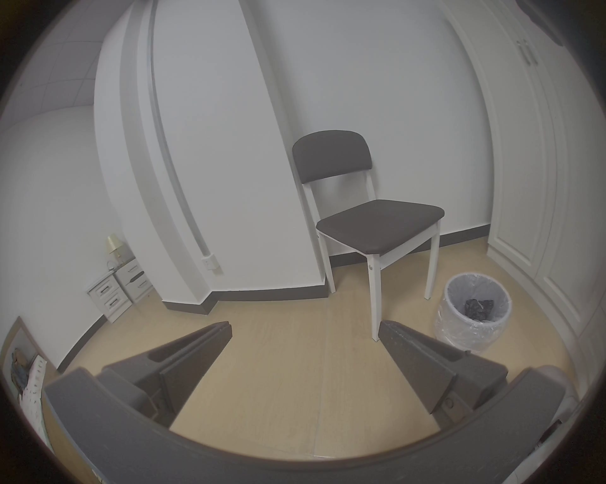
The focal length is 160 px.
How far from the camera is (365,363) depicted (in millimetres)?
490

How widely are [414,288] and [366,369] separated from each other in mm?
482

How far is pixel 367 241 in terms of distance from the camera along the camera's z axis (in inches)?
16.19

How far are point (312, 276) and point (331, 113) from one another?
86.8 cm

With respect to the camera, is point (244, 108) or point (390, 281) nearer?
point (244, 108)

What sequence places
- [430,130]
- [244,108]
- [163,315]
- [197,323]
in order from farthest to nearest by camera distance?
[163,315] → [197,323] → [430,130] → [244,108]

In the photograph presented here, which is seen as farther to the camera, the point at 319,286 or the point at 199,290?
the point at 199,290

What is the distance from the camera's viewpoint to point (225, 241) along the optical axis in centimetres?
83.4

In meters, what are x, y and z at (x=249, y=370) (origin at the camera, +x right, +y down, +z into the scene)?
(-0.225, 0.545, 0.561)

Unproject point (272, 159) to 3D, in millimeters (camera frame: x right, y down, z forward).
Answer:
(-121, -334, 613)

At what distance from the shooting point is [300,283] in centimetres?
86.3

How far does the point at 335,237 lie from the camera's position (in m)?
0.54

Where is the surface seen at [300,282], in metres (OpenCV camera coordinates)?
(-0.012, 0.213, 0.859)

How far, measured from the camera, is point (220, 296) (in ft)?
3.42

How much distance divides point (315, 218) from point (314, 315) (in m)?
0.48

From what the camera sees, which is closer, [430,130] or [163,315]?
[430,130]

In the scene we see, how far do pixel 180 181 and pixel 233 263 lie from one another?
0.55 meters

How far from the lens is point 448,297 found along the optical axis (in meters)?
0.40

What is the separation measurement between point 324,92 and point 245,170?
602 mm

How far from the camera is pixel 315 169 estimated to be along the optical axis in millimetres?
632

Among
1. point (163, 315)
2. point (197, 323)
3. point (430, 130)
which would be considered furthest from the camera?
point (163, 315)

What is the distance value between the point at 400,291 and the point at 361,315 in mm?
245

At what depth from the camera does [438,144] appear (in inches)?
26.33
